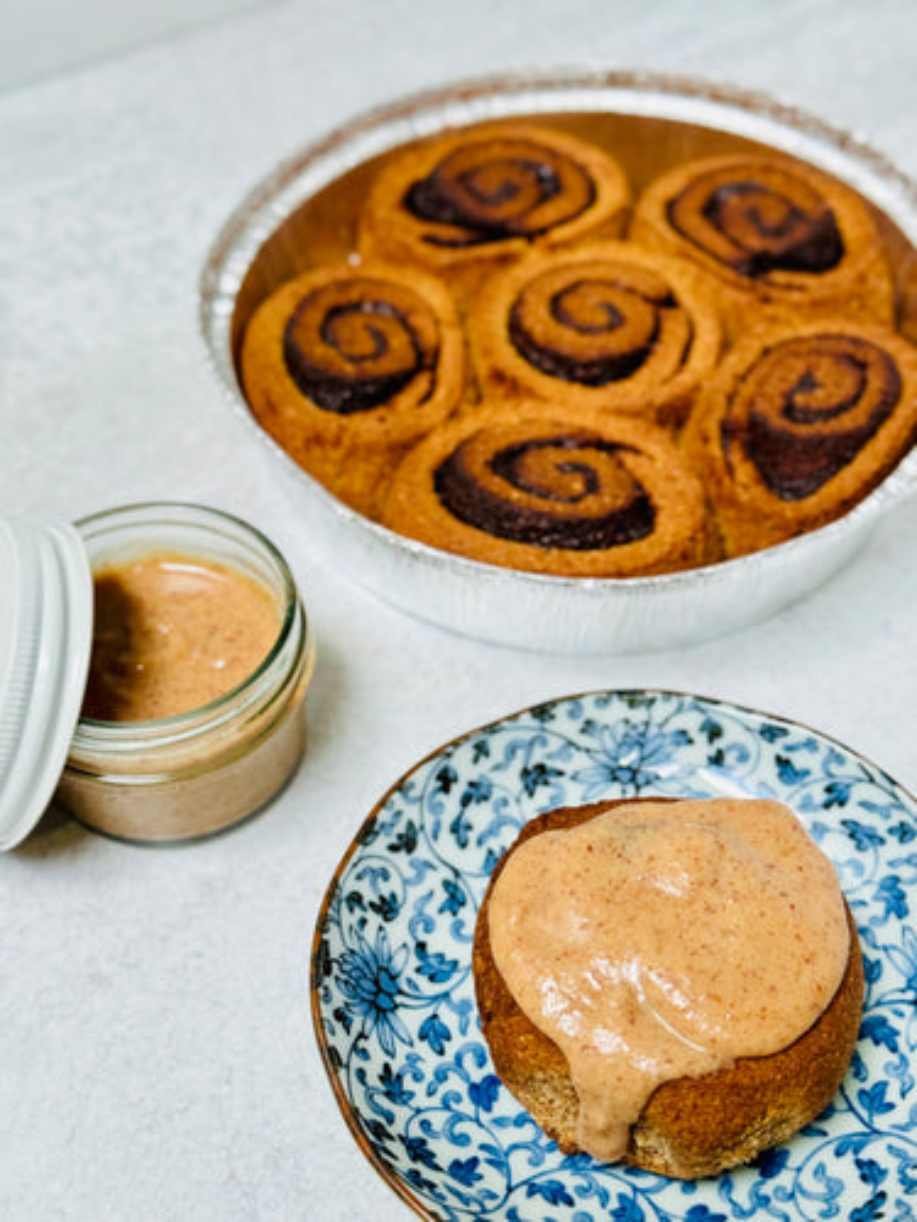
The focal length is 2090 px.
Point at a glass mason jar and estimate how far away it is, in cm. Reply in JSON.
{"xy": [213, 734], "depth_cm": 43.4}
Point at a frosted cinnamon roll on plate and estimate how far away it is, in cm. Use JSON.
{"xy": [668, 978], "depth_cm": 39.4}
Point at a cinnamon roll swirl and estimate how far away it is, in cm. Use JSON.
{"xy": [551, 494], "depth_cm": 49.6}
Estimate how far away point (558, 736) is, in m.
0.458
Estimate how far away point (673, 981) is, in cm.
39.4
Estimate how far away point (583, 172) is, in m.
0.584
